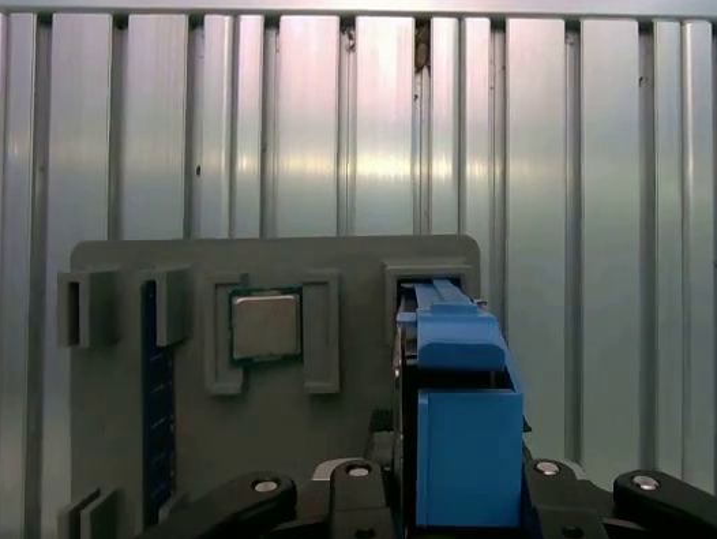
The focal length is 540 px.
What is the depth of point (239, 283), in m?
0.264
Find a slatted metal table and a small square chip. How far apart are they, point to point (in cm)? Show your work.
Slatted metal table: at (630, 232), depth ~ 28.7 cm
Small square chip: at (267, 325), depth ~ 26.3 cm
Gap in the image plane ~ 19.2 cm
Depth gap = 28.7 - 26.3 = 2.4 cm
Total distance = sqrt(gap in the image plane**2 + depth gap**2) = sqrt(19.2**2 + 2.4**2) = 19.3 cm
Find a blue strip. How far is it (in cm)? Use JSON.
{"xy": [149, 397], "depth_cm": 25.1}
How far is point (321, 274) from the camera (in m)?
0.266
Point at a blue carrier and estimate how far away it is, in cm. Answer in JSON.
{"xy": [458, 425], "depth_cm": 11.0}
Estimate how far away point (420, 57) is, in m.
0.290
